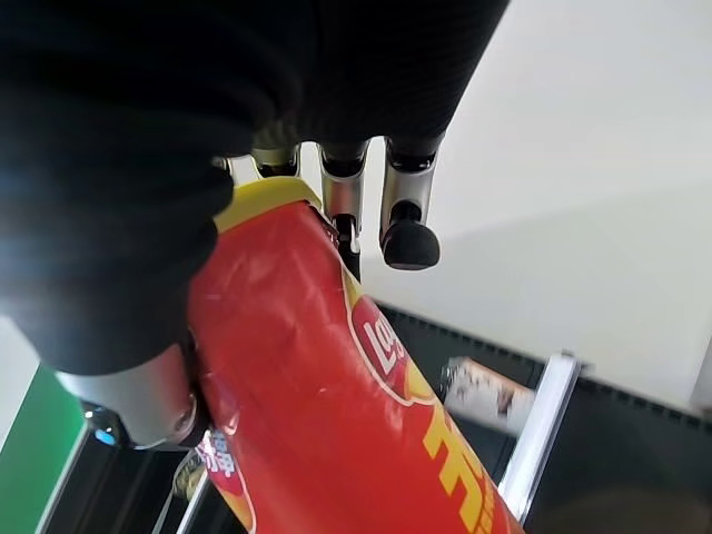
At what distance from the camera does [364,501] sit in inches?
3.22

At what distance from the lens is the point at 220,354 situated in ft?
0.262

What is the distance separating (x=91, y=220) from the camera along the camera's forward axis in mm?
49

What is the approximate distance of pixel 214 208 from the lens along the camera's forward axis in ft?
0.198

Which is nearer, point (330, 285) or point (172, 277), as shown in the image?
point (172, 277)

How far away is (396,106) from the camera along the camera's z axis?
6.7cm

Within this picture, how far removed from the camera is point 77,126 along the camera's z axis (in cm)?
4.3

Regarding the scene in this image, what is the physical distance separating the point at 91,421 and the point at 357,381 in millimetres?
61

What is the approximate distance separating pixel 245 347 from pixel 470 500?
7.3 centimetres

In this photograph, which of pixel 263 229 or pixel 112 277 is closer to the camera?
pixel 112 277

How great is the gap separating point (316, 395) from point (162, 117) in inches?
2.50

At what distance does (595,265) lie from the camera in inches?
25.63

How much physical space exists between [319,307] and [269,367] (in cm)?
1.9

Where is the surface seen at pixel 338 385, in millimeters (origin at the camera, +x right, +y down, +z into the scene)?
(0, 25, 86)

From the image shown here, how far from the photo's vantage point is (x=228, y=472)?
0.280 feet

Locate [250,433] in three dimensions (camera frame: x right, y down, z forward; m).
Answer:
(-0.020, 0.034, 0.080)

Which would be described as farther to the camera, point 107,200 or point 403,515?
point 403,515
